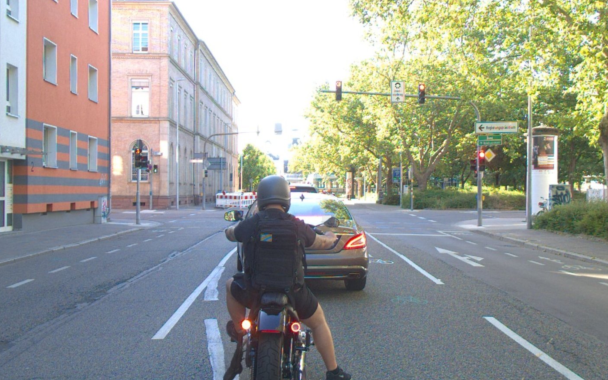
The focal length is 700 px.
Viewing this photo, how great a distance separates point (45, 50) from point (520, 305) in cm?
2006

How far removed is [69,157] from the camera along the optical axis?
25799mm

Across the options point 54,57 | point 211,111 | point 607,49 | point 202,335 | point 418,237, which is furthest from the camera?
point 211,111

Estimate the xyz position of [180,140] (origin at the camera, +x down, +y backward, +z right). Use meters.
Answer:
(-3.57, -53.28, -9.40)

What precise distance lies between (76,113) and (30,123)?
4599 millimetres

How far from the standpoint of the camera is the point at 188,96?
57.3 meters

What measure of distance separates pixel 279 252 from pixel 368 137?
65.5 metres

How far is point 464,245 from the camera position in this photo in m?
20.1

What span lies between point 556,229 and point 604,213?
374 centimetres

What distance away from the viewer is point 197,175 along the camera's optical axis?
2386 inches

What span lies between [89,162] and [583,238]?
19.3 meters

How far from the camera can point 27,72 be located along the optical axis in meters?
21.9

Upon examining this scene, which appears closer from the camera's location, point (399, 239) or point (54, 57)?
point (399, 239)

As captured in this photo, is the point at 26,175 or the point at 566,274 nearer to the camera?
the point at 566,274

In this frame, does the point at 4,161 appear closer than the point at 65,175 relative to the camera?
Yes

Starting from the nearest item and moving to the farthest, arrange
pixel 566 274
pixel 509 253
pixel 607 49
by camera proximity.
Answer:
pixel 566 274 → pixel 509 253 → pixel 607 49

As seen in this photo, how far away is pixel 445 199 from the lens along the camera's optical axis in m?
54.0

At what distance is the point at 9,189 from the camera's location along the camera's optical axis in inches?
849

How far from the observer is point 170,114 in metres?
48.8

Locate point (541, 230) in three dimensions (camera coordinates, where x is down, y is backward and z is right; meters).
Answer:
(1.38, -24.70, 8.40)

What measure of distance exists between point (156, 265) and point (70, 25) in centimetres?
1455

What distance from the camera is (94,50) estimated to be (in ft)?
94.9

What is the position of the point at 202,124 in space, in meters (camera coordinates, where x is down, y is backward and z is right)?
(-5.61, -63.36, -9.22)
